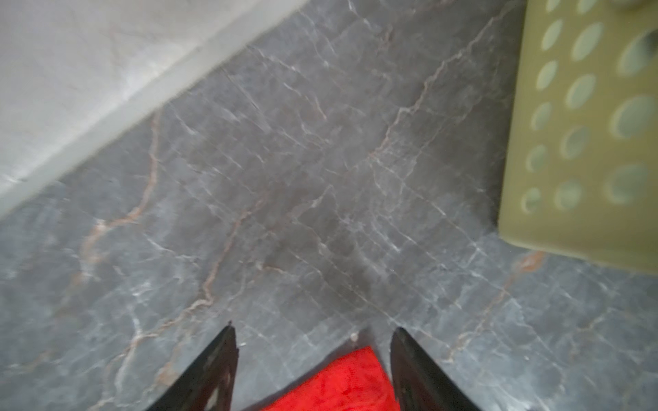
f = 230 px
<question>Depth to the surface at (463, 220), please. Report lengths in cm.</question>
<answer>10.8 cm</answer>
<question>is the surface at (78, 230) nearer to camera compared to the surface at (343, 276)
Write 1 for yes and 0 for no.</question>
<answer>0</answer>
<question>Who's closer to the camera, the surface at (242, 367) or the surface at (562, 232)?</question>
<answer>The surface at (562, 232)</answer>
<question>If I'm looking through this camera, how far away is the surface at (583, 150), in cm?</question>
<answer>6.7 cm</answer>
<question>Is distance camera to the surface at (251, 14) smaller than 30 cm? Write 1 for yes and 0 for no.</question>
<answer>1</answer>
